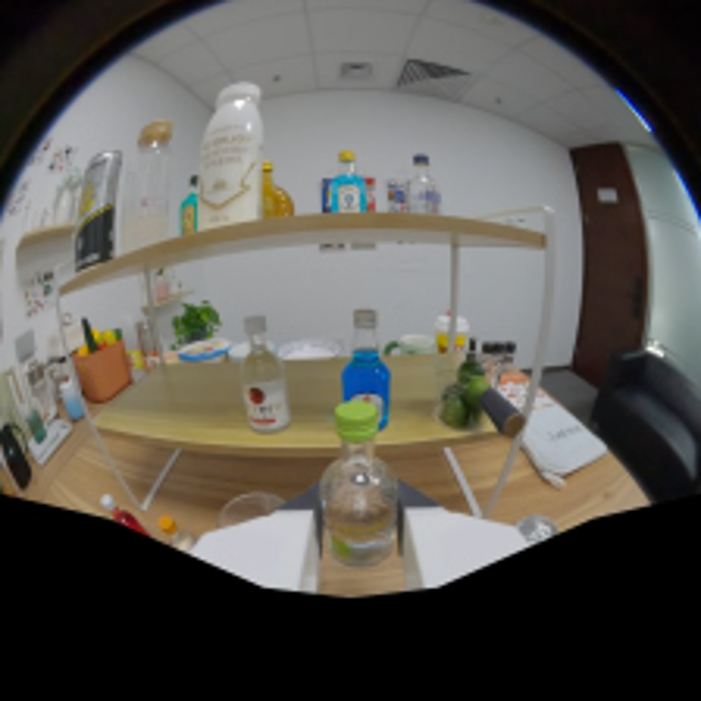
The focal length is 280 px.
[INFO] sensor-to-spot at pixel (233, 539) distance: 0.068 meters
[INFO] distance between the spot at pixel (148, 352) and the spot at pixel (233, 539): 0.754 meters
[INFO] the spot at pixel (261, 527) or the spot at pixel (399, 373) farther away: the spot at pixel (399, 373)
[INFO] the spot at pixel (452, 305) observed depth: 0.369 meters
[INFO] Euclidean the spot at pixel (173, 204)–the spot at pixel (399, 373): 1.829 meters
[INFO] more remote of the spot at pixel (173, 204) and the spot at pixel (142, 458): the spot at pixel (173, 204)
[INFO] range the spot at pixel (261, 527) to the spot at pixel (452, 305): 0.363 meters
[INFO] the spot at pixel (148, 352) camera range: 0.608 meters
